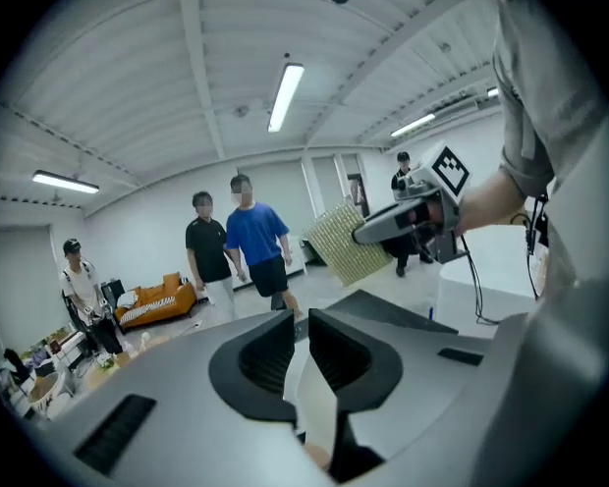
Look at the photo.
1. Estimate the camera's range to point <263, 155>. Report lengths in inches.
The depth is 119 inches.
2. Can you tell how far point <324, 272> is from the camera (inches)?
118 inches.
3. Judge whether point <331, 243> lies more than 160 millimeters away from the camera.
Yes.
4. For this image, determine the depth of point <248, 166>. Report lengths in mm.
Around 2992 millimeters.
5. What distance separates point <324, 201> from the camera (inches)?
Roughly 150 inches from the viewpoint.
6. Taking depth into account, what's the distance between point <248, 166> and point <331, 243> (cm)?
Close to 353 centimeters.
